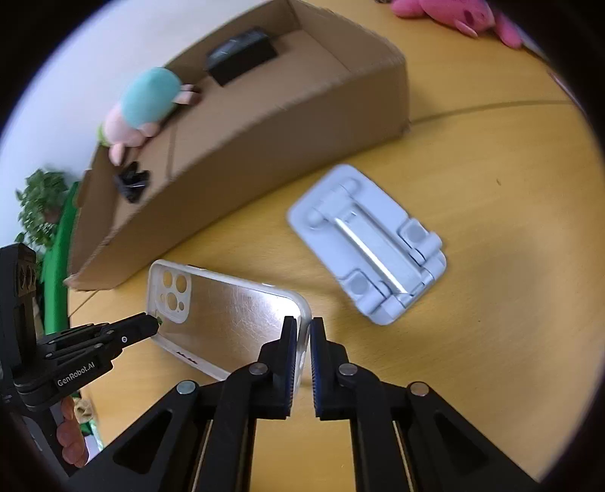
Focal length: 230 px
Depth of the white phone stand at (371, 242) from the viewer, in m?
approximately 0.137 m
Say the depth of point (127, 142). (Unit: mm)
approximately 280 mm
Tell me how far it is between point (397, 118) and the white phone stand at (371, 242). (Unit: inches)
approximately 4.1 in
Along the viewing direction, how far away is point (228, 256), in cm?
approximately 19.8 cm
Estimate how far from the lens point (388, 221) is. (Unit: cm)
approximately 14.1 cm
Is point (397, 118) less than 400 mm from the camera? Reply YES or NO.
YES
